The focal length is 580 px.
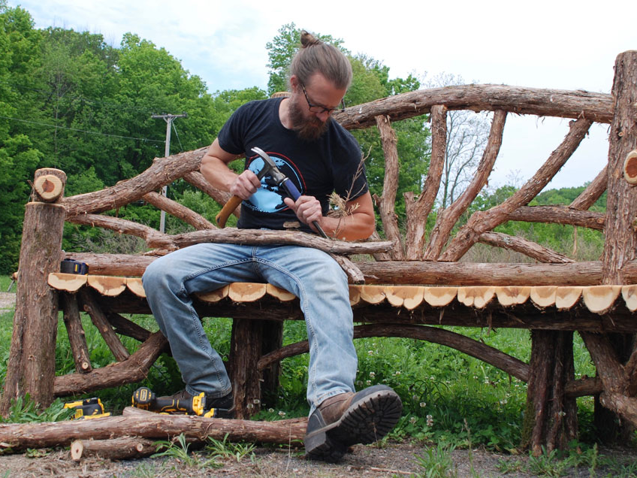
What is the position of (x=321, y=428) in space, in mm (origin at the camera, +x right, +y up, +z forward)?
(9, -668, 2059)

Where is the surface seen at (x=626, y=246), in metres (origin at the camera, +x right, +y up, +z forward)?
(1.66, -0.04, 3.12)

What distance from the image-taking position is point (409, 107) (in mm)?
4429

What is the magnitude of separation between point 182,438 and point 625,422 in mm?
2015

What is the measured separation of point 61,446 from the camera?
225cm

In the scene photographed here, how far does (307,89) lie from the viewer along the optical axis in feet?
8.97

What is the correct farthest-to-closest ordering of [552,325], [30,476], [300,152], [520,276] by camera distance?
[520,276] > [300,152] > [552,325] > [30,476]

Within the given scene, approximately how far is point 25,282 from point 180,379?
1.03 metres

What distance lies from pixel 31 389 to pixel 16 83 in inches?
1010

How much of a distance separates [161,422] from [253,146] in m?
1.39

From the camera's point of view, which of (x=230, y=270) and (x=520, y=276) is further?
(x=520, y=276)

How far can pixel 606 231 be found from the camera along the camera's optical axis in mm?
3202

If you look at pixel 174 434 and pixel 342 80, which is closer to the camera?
pixel 174 434

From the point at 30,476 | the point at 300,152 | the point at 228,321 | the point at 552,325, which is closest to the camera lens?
the point at 30,476

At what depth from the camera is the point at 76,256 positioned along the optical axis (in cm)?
377

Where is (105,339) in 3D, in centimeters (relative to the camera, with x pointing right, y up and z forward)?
(-113, -53, 312)

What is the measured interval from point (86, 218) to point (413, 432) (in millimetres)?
3032

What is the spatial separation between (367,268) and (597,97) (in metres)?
2.00

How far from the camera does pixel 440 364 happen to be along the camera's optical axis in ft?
14.2

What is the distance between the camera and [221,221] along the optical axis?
310 cm

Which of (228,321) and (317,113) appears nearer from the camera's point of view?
(317,113)

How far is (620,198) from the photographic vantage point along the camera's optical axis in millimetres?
3184

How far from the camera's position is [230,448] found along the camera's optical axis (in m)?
2.28
